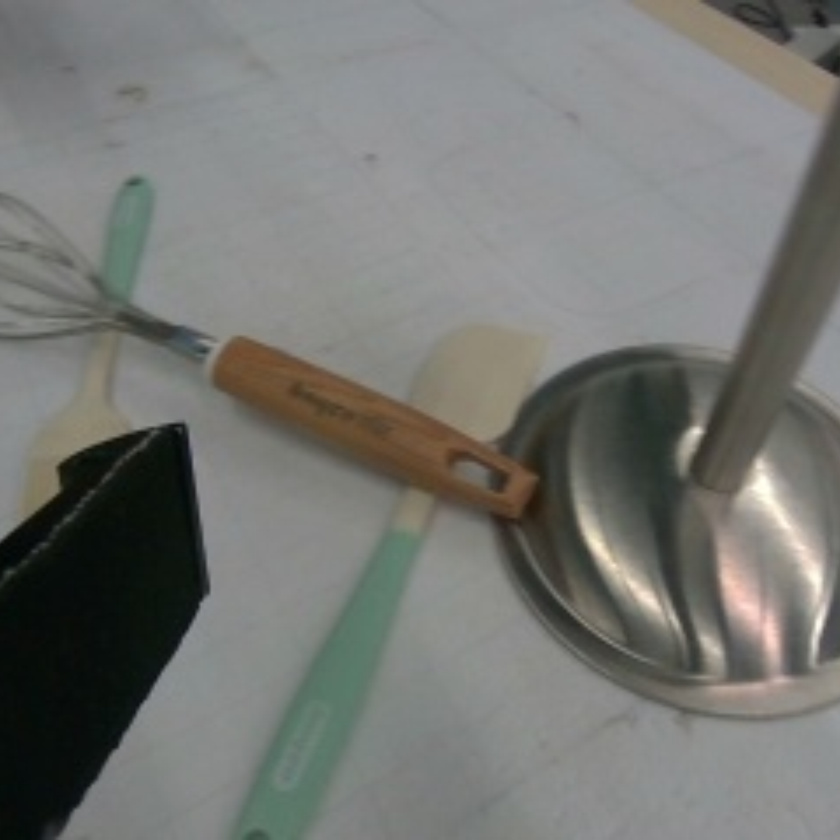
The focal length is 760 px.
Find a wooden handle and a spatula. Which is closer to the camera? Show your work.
Wooden handle: pixel (414, 446), depth ≈ 25.0 cm
Spatula: pixel (470, 386), depth ≈ 29.4 cm
Depths: 25.0 < 29.4
Closer: wooden handle
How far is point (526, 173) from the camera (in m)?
0.39
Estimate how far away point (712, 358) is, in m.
0.31
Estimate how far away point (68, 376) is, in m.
0.29
